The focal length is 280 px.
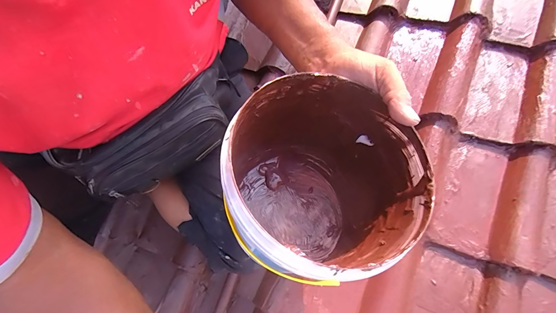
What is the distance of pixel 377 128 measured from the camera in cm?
33.3

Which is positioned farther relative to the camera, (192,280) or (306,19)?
(192,280)

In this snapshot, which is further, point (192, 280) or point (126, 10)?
point (192, 280)

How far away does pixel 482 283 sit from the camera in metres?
0.514

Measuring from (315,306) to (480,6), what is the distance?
2.424 feet

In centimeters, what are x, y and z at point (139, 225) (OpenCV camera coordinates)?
(-30.0, 14.9, 61.1)

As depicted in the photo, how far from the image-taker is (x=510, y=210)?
51.5cm

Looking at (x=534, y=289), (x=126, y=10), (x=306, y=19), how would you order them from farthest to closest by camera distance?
(x=534, y=289)
(x=306, y=19)
(x=126, y=10)

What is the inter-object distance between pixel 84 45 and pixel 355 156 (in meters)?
0.318

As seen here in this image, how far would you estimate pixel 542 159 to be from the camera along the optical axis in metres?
0.544

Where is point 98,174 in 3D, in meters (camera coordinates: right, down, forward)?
(-0.219, 0.022, 0.343)

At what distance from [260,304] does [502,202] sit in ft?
1.641

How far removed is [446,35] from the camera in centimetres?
65.0

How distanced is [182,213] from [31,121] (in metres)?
0.275

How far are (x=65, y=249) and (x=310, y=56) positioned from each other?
14.35 inches

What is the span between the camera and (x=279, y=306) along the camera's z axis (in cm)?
50.9

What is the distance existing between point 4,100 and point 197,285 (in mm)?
471

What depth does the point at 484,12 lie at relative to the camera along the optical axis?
0.629 metres

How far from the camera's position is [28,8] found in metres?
0.172

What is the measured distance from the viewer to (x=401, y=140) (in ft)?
1.024

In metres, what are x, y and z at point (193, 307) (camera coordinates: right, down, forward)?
(-0.167, 0.298, 0.555)

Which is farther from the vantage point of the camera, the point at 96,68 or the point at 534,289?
the point at 534,289

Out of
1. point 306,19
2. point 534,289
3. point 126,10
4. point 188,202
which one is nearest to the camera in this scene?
point 126,10
